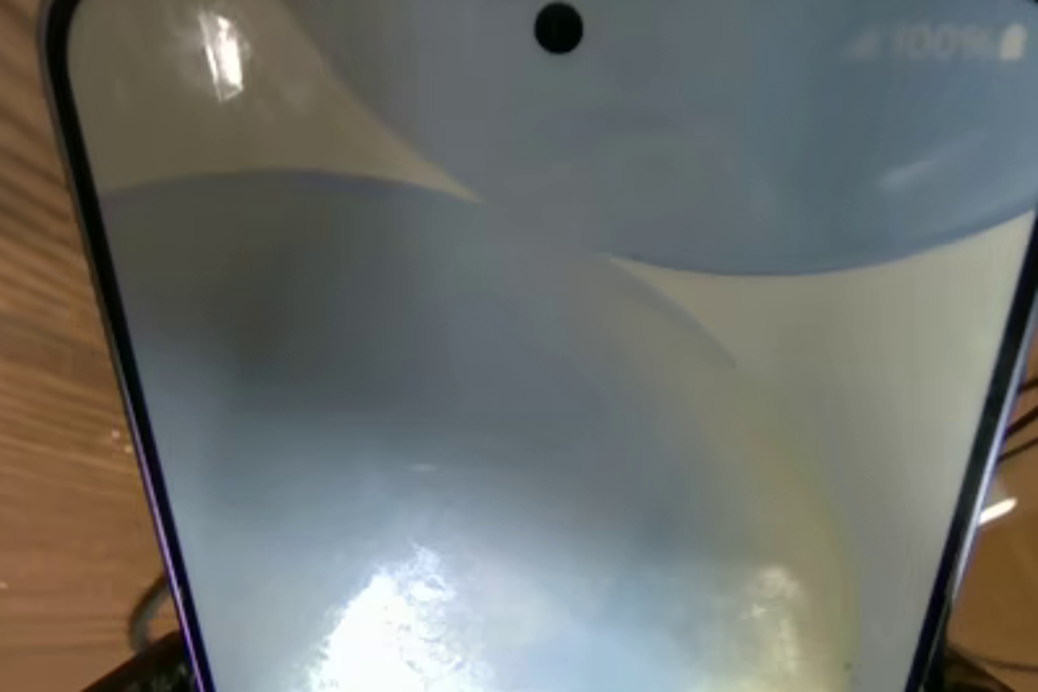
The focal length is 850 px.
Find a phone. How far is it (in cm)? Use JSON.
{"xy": [573, 222], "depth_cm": 6.5}
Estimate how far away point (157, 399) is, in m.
0.071
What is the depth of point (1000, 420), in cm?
7.3
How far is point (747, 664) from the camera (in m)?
0.085
